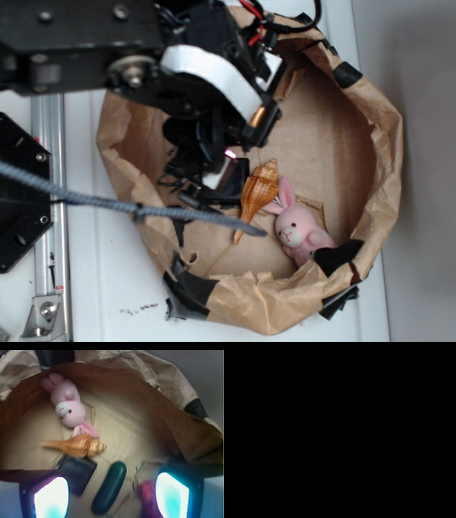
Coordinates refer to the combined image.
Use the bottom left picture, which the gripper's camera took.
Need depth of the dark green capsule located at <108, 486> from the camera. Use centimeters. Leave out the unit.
15.1
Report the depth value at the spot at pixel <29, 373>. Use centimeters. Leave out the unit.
10.7
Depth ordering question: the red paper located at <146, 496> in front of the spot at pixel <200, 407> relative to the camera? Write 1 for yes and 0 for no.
0
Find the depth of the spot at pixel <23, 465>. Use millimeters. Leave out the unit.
155
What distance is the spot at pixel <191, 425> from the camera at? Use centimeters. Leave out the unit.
10.9
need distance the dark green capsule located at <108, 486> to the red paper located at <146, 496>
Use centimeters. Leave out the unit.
4.8
